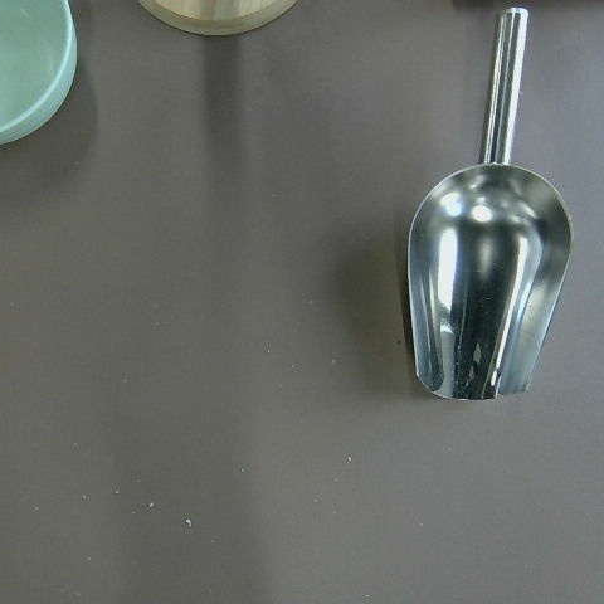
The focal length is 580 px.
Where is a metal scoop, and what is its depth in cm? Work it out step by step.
Position in the image: (492, 229)
Edge pixels: (422, 203), (563, 203)
Apparent span = 563 − 422 = 141 px
Real span ≈ 8.2 cm
Distance = focal length × real span / apparent span = 580 × 8.2 / 141 = 33.7 cm
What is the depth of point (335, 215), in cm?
39.9
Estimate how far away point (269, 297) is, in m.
0.396
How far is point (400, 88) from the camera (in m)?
0.405
